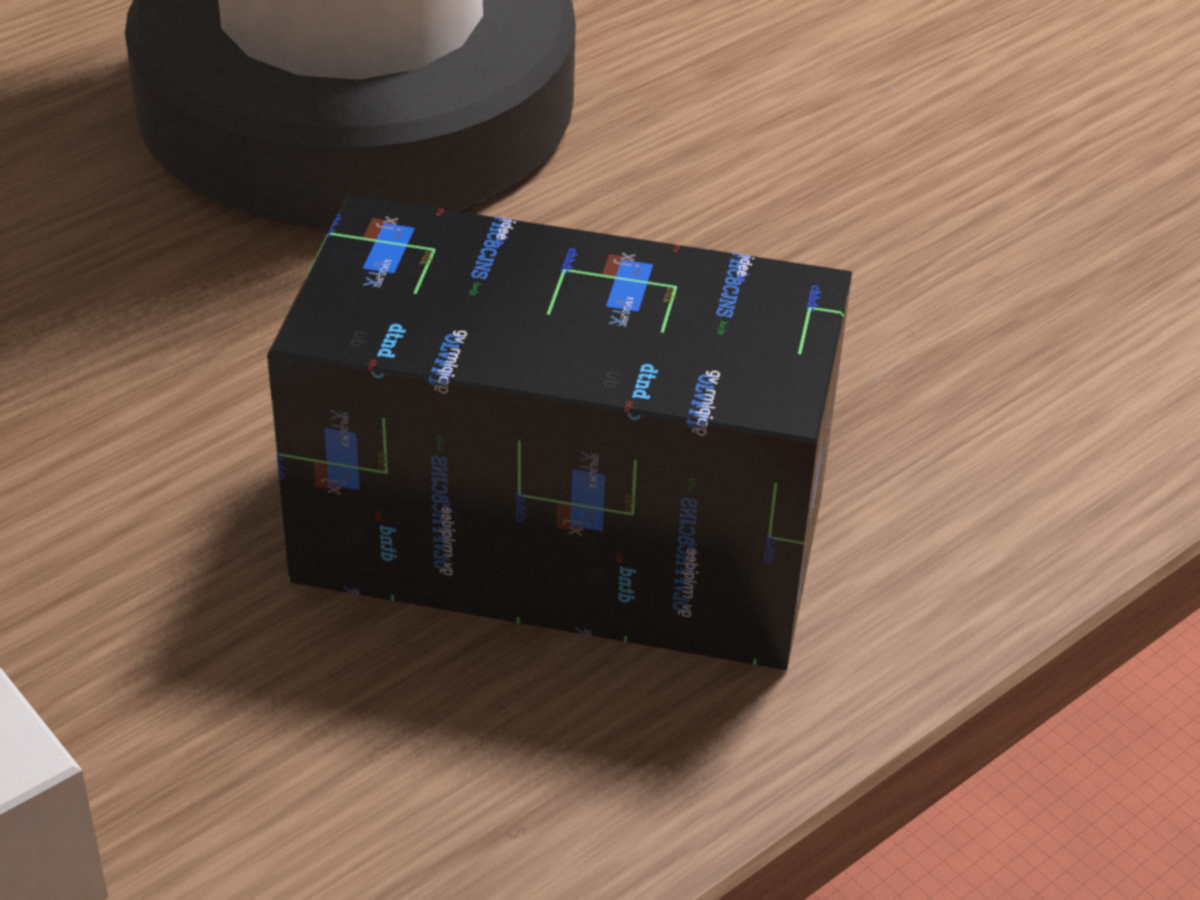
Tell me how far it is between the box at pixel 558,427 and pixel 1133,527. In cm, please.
About 16.2cm apart.
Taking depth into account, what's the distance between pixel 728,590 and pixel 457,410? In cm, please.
It comes to 7.4cm.
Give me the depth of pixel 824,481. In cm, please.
Roughly 55.1cm from the viewpoint.
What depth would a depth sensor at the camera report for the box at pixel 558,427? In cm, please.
The box at pixel 558,427 sits about 46.7cm away.
